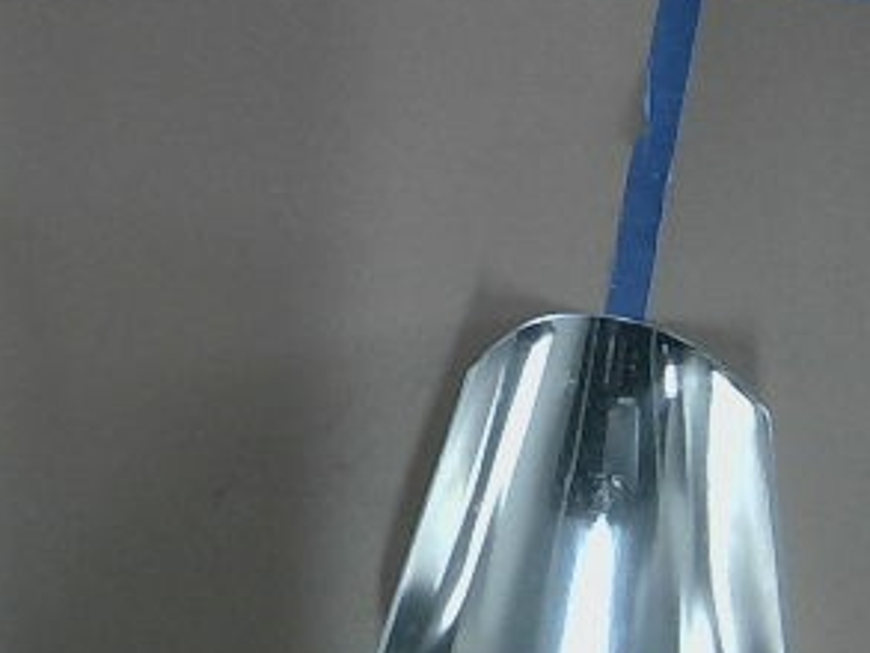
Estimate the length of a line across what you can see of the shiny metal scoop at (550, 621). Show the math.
Real size ≈ 9.3 cm
Edges: (384, 621), (782, 621)
Size in pixels = 782 - 384 = 398 px
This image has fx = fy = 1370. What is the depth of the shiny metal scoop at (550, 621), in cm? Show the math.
Distance from the camera = focal length * real size / size in pixels = 1370 * 9.3 / 398 = 32.0 cm
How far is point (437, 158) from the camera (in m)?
0.34
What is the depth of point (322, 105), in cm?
34.4
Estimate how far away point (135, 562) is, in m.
0.36
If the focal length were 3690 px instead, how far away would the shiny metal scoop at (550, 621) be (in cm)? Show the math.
Distance from the camera = focal length * real size / size in pixels = 3690 * 9.3 / 398 = 86.2 cm
